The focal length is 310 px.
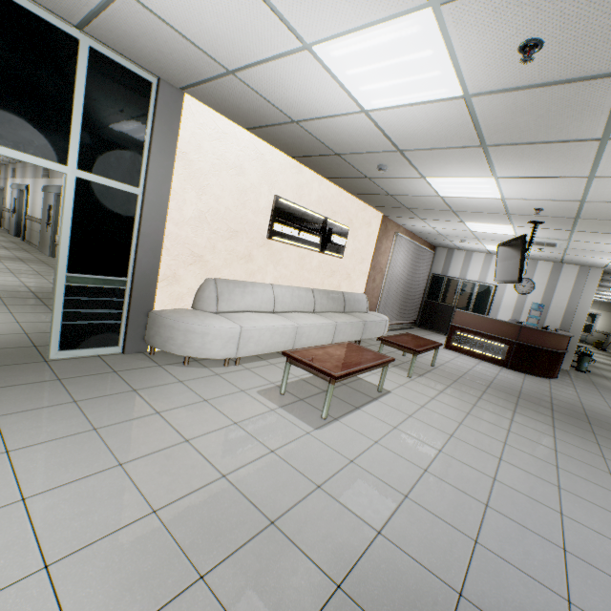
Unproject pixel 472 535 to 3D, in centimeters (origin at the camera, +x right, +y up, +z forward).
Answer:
(117, -161, 215)

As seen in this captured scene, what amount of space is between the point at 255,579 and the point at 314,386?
2666 mm

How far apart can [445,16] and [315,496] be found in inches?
130

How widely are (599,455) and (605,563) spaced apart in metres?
2.38

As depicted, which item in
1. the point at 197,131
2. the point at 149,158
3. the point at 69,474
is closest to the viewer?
the point at 69,474

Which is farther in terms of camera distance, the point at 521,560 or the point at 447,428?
the point at 447,428

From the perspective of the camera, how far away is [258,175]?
483 cm

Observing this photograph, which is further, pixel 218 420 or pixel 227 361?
pixel 227 361

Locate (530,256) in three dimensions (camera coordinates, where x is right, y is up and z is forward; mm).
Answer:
(7239, 1583, 9836)

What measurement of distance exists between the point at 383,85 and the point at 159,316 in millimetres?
3502

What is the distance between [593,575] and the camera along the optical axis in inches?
79.7

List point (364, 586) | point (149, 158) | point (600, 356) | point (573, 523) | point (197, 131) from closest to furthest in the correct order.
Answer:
point (364, 586), point (573, 523), point (149, 158), point (197, 131), point (600, 356)

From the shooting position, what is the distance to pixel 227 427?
2.81 metres

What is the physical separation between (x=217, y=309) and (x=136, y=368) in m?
1.32

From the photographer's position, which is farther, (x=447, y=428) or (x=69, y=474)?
(x=447, y=428)

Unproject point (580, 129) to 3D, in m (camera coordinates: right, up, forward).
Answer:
(2.48, 1.59, 2.76)

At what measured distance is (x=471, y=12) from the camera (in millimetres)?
1854

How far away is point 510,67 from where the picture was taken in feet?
7.26

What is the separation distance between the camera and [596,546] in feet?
7.52

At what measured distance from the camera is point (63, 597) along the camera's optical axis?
1320 mm

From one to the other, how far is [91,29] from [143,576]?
4.25 meters

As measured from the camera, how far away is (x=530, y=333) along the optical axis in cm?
769

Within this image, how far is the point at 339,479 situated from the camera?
2.43 metres
